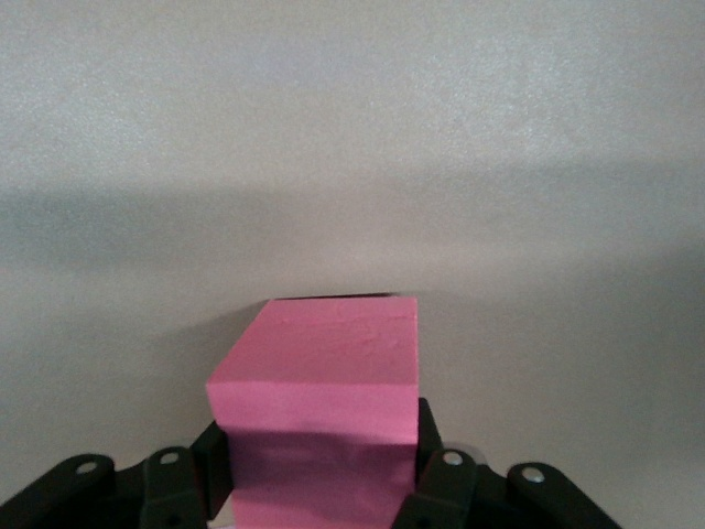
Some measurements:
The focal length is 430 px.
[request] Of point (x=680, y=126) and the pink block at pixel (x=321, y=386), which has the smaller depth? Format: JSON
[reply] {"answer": "pink block at pixel (x=321, y=386)"}
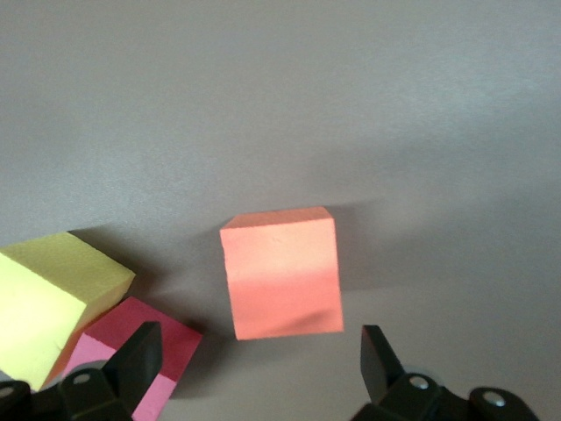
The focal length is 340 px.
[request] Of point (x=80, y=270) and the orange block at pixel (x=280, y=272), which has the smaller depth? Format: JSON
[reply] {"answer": "orange block at pixel (x=280, y=272)"}
